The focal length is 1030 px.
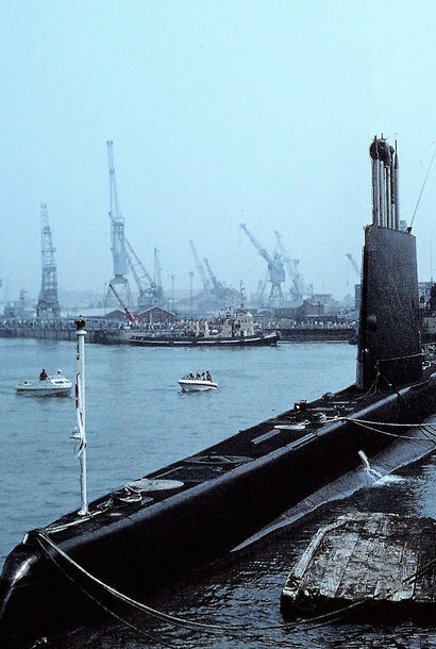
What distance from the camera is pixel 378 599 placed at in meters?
9.40

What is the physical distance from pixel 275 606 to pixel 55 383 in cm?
3689

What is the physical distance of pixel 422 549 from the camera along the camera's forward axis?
10.5 m

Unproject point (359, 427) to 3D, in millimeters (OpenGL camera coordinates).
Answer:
(2408, -1747, -17600)

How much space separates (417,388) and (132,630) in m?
14.2

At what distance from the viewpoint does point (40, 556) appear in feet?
29.3

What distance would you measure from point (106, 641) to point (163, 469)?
4209 millimetres

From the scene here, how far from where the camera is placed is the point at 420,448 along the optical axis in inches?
775

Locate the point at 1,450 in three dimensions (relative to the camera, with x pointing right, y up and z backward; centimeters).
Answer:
(-594, -347, -2817)

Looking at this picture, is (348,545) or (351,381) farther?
(351,381)

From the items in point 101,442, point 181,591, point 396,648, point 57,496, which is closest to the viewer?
point 396,648

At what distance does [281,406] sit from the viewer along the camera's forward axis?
42950 mm

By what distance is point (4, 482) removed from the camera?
2237 centimetres

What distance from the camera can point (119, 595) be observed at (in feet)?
30.8

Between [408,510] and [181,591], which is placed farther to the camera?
[408,510]

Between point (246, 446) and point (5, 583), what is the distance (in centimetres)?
674

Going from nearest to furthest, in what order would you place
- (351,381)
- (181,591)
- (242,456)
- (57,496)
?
(181,591)
(242,456)
(57,496)
(351,381)

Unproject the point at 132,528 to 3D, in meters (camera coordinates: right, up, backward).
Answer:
(-0.84, -1.99, -10.08)

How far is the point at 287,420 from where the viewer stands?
17576mm

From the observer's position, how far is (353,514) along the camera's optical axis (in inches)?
476

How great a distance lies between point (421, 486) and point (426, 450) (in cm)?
350

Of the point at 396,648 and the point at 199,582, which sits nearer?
the point at 396,648

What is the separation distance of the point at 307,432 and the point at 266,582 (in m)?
5.38
